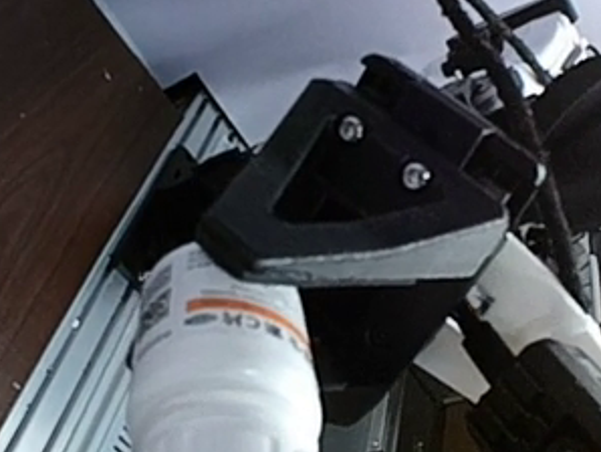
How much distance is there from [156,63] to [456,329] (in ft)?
2.339

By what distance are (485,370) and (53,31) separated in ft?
1.972

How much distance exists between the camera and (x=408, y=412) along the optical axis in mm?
2930

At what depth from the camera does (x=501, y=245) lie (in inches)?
7.06

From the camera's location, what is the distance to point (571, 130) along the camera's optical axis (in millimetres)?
236

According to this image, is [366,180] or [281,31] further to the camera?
[281,31]

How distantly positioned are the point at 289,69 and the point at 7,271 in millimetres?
439

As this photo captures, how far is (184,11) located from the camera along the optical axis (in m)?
0.779

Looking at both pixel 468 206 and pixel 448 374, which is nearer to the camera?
pixel 468 206

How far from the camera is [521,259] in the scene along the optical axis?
7.75 inches

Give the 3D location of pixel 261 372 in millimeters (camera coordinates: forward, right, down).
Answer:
(103, -6, 23)

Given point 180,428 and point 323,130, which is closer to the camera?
point 180,428

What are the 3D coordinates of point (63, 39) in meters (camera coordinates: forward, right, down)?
(0.658, -0.246, -0.193)

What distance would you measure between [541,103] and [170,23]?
2.081 feet

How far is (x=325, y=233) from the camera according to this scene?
0.138 meters

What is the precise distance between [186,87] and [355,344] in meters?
0.695

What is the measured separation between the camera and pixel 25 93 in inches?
23.23

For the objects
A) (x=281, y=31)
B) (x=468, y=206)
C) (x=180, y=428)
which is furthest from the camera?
(x=281, y=31)

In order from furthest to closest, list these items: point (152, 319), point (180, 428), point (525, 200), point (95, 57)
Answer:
point (95, 57)
point (525, 200)
point (152, 319)
point (180, 428)

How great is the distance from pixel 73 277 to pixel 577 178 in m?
0.461

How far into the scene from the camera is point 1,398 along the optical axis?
474 mm

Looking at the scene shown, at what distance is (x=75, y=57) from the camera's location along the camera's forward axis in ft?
2.197

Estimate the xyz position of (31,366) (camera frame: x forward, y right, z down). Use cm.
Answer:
(50.9, -21.3, 11.7)
